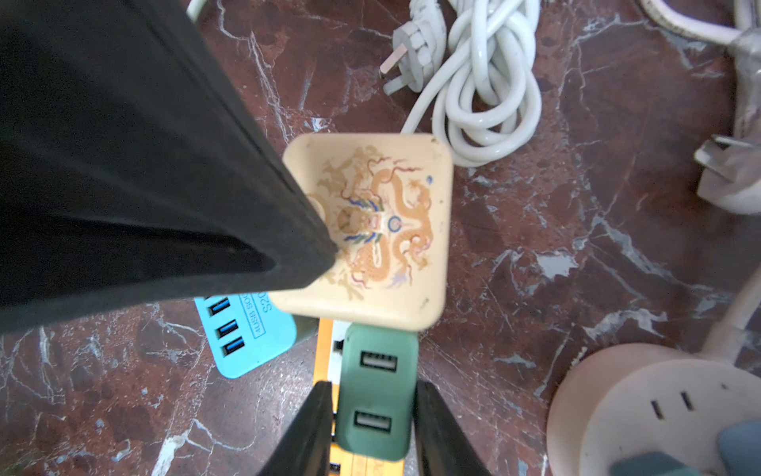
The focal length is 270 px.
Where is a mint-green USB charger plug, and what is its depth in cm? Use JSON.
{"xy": [379, 362], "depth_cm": 8.7}
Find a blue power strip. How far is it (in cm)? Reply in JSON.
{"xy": [249, 329], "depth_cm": 14.4}
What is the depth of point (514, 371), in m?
0.152
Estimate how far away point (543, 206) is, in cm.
16.1
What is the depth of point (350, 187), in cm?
8.2
